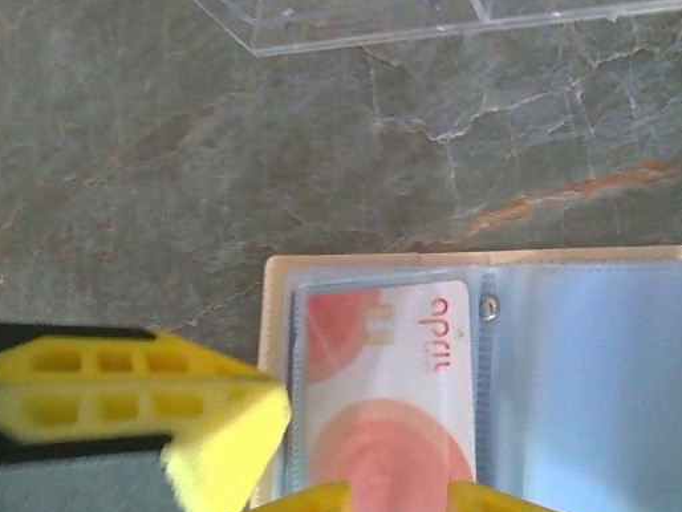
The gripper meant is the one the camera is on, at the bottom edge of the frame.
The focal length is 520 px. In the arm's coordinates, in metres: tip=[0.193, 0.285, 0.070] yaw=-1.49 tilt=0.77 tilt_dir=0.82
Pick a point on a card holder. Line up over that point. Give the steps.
Card holder: at (275, 301)
Spot straight below the gripper: (502, 461)
Error right in the image ≈ -0.081 m
Error up in the image ≈ 0.046 m
Image right, in the arm's axes = (cos(yaw), sin(yaw)) = (cos(-1.49), sin(-1.49)) = (0.081, -0.997)
Image up, in the arm's axes = (-sin(yaw), cos(yaw)) = (0.997, 0.081)
Move = error right * image right + error up * image up = -0.081 * (0.081, -0.997) + 0.046 * (0.997, 0.081) = (0.039, 0.084) m
Goal = tip + move = (0.193, 0.285) + (0.039, 0.084) = (0.232, 0.369) m
Distance to move = sqrt(0.039^2 + 0.084^2) = 0.093 m
Lined up before moving (within 0.02 m)? 0.093 >= 0.02, so no
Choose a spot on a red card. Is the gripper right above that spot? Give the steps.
Red card: at (388, 397)
Spot straight below the gripper: (502, 461)
Error right in the image ≈ -0.032 m
Error up in the image ≈ 0.016 m
Image right, in the arm's axes = (cos(yaw), sin(yaw)) = (cos(-1.49), sin(-1.49)) = (0.081, -0.997)
Image up, in the arm's axes = (-sin(yaw), cos(yaw)) = (0.997, 0.081)
Move = error right * image right + error up * image up = -0.032 * (0.081, -0.997) + 0.016 * (0.997, 0.081) = (0.013, 0.033) m
Goal = tip + move = (0.193, 0.285) + (0.013, 0.033) = (0.206, 0.318) m
Distance to move = sqrt(0.013^2 + 0.033^2) = 0.035 m
Lined up (within 0.02 m)? 0.035 >= 0.02, so no
